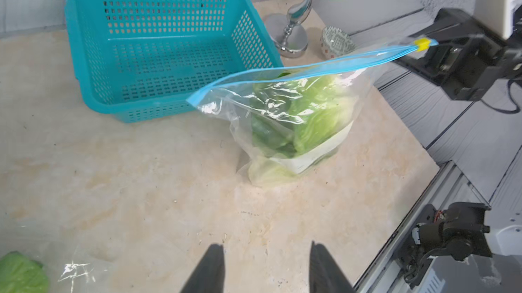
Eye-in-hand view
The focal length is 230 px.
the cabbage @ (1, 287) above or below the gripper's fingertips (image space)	below
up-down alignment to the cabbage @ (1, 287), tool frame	down by 17 centimetres
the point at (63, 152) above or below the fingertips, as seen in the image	above
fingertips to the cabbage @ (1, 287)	32 centimetres
